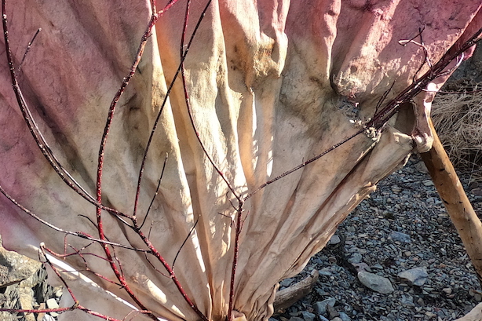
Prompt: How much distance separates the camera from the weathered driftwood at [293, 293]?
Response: Approx. 44.0 inches

